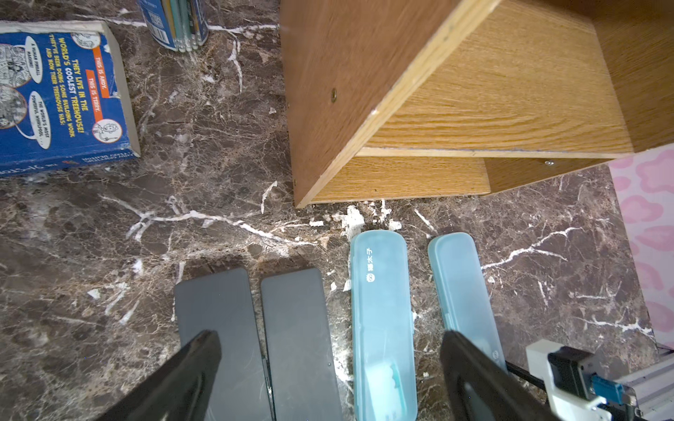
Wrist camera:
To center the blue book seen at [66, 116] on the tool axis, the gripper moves 0.247 meters to the left and 0.062 meters up.
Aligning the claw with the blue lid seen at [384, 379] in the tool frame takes 0.065 meters to the right and 0.201 meters down.
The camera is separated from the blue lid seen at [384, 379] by 0.274 meters.
